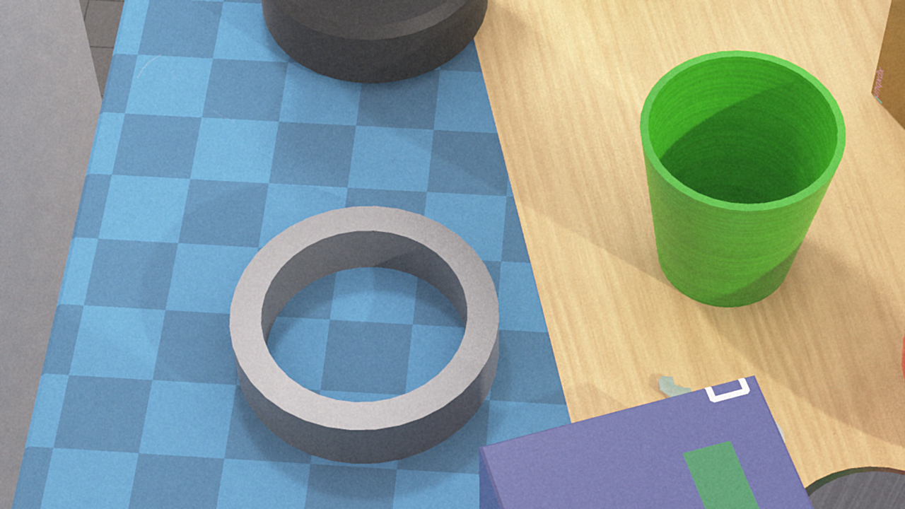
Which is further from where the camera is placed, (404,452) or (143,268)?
(143,268)

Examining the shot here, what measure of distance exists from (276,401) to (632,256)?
0.512 feet

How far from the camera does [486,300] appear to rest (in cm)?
80.2

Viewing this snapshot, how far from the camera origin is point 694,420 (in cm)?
56.1

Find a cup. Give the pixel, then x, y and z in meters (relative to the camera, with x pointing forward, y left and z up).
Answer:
(738, 157), at (0.836, -0.110, 0.037)

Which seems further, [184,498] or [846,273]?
[846,273]

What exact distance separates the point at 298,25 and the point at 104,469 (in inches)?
7.89

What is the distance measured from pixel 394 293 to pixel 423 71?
106 millimetres

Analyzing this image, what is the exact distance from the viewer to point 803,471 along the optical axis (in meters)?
0.786

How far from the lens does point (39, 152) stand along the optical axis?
116.1 centimetres

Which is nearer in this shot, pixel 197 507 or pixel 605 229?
pixel 197 507

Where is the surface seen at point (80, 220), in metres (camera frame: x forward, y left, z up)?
(0.857, 0.146, 0.013)

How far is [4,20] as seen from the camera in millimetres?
1078

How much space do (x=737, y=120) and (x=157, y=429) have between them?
24.6 cm

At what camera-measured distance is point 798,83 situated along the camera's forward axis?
31.40 inches

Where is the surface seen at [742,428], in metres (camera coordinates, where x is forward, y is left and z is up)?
(0.560, -0.075, -0.045)

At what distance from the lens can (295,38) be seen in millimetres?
884

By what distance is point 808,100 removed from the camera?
798 mm
